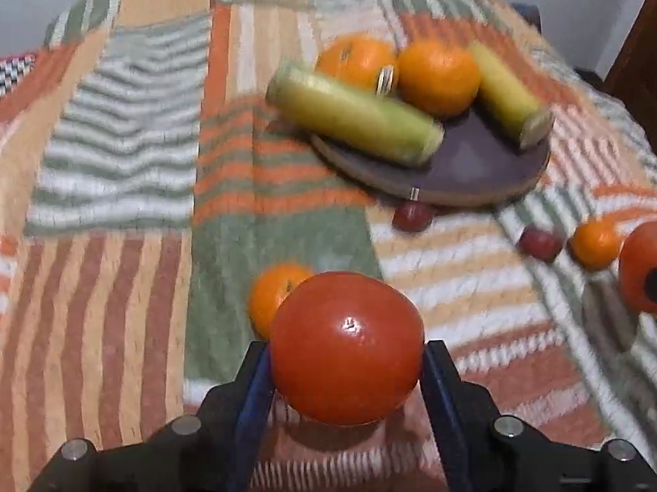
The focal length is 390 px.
Side to side, the width of the tomato is about 4.6 centimetres.
In this image, the depth of the tomato is roughly 10.0 centimetres.
The distance of the striped cloth seen at (93, 236) from the tomato seen at (347, 348) is about 18.9 centimetres.
